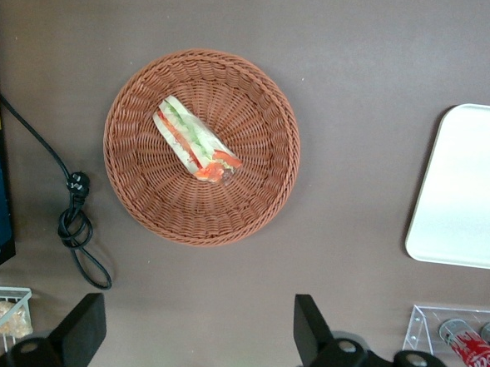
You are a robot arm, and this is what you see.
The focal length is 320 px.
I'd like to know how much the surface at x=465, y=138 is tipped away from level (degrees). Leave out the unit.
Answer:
1
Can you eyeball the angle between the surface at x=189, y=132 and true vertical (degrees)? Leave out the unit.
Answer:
43
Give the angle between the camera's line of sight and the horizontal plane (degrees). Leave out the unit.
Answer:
76
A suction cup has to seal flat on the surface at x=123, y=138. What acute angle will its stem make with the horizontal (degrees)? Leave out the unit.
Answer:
30
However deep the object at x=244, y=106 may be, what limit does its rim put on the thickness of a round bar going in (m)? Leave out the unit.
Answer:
0.272
